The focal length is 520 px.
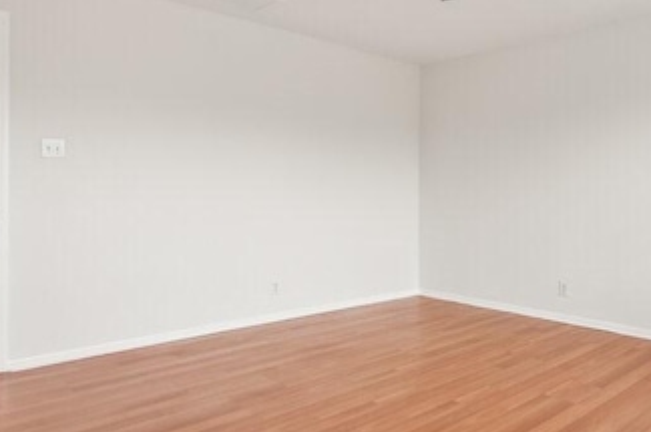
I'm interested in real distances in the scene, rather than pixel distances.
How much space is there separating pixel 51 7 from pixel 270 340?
2875 mm

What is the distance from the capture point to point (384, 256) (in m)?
5.90

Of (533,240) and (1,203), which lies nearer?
(1,203)

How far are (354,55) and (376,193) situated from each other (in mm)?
1516

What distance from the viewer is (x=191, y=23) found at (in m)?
4.65

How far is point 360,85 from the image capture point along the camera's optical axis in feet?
18.6

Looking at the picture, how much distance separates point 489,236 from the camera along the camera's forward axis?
5.33 meters

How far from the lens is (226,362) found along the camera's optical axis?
3.97 metres

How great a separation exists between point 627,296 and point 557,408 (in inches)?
75.2

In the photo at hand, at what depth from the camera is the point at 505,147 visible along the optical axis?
5.15 metres

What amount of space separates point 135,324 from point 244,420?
6.21ft

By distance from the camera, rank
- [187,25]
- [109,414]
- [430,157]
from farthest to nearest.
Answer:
1. [430,157]
2. [187,25]
3. [109,414]

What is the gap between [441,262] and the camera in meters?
5.91

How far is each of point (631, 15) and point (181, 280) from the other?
437 centimetres

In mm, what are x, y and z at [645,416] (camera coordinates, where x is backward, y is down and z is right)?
(-2489, 1074, 1702)

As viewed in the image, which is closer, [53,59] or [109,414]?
[109,414]

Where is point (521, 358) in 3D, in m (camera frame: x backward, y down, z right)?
(-3.61, 1.04, 1.44)

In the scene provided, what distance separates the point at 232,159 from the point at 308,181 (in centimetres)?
80

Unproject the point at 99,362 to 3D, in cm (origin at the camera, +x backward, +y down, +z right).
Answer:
(-417, 102, -150)

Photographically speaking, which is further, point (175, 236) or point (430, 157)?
point (430, 157)

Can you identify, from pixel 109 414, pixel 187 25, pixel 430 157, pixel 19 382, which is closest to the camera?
pixel 109 414

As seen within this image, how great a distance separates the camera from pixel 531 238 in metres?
4.89

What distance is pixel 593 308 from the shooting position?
4.32 metres
